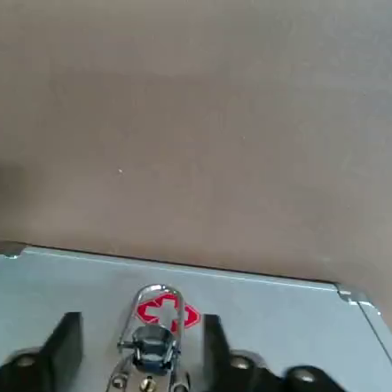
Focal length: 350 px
The red cross at column 166, row 313 sits 2.3 cm from the gripper's fingertips.
The latch at column 151, row 341 sits 1.9 cm from the gripper's fingertips.
